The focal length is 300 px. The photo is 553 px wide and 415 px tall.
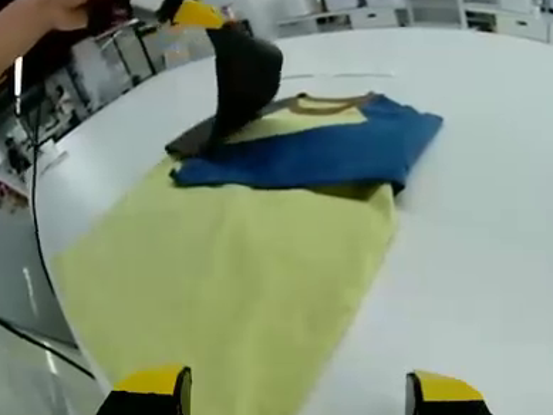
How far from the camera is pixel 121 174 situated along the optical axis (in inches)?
18.52

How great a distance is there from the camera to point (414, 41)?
0.649 meters

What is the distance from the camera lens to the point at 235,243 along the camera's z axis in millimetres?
235

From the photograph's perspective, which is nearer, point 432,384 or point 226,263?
point 432,384

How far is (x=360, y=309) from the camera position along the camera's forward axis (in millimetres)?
158

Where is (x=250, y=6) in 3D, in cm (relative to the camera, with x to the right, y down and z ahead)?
(-25.7, -193.5, 241.9)

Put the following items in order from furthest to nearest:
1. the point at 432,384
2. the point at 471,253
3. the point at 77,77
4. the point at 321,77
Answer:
1. the point at 77,77
2. the point at 321,77
3. the point at 471,253
4. the point at 432,384

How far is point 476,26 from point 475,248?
7.701 feet

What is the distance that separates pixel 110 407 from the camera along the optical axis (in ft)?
0.211

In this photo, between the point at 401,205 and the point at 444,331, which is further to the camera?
the point at 401,205

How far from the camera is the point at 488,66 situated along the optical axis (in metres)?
0.412

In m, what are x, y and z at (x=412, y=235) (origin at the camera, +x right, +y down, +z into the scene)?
(0.091, 0.018, 0.187)

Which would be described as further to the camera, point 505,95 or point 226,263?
point 505,95

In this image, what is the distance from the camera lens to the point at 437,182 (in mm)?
219

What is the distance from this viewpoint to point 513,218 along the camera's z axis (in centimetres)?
16.5

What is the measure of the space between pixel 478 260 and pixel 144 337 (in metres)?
0.229

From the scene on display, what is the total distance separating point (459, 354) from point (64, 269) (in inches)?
15.49

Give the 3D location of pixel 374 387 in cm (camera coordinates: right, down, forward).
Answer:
(4.7, 8.6, 12.1)

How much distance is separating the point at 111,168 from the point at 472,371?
23.83 inches

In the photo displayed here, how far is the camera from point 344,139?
0.300 metres

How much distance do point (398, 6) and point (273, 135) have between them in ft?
7.391

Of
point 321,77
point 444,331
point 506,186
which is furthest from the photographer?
point 321,77

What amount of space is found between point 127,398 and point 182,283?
0.150 metres
